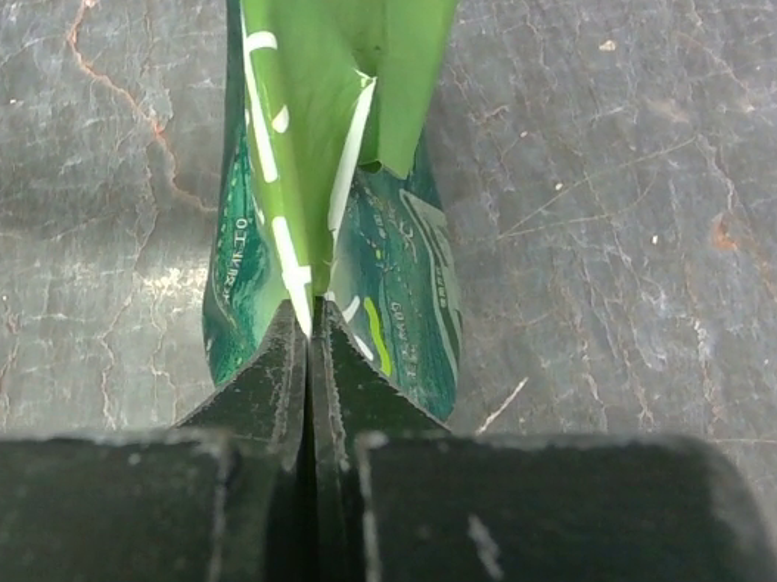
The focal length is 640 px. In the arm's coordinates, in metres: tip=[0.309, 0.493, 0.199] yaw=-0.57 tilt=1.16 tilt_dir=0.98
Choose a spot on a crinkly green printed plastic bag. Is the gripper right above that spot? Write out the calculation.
Crinkly green printed plastic bag: at (332, 224)
Where the gripper would land: (304, 372)
Gap right in the picture ≈ 0.005 m
Gap up in the picture ≈ 0.020 m
Picture right, in the arm's axes = (cos(yaw), sin(yaw)) = (cos(-0.57), sin(-0.57)) = (0.842, -0.540)
Picture up, in the arm's axes = (-sin(yaw), cos(yaw)) = (0.540, 0.842)
Move = gap right * picture right + gap up * picture up = 0.005 * (0.842, -0.540) + 0.020 * (0.540, 0.842) = (0.015, 0.014) m
New position = tip + move = (0.309, 0.493) + (0.015, 0.014) = (0.324, 0.507) m
Length of the move = sqrt(0.015^2 + 0.014^2) = 0.021 m
Lined up (within 0.02 m)? 0.021 >= 0.02, so no
